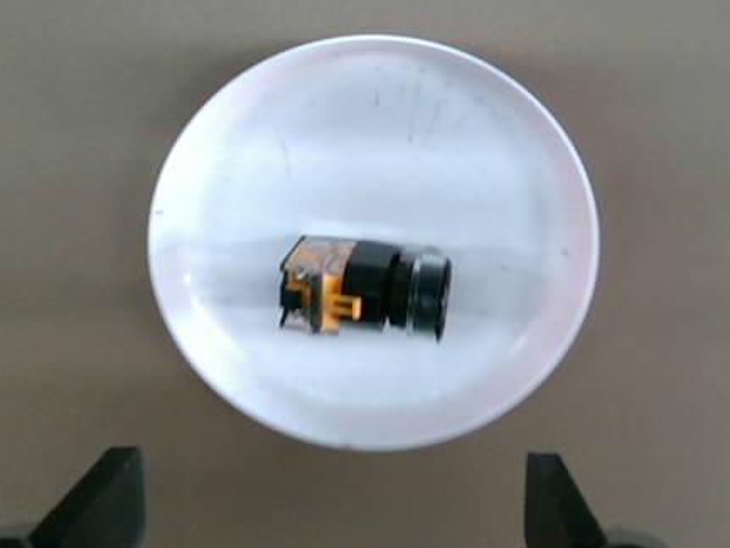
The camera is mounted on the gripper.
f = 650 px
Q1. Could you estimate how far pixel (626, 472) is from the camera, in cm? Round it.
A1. 34

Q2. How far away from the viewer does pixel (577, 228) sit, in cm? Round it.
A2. 27

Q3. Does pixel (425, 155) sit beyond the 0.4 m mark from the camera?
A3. no

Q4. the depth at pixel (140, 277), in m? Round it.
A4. 0.30

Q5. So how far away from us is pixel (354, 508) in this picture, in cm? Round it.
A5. 35

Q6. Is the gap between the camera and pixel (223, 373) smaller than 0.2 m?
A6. no

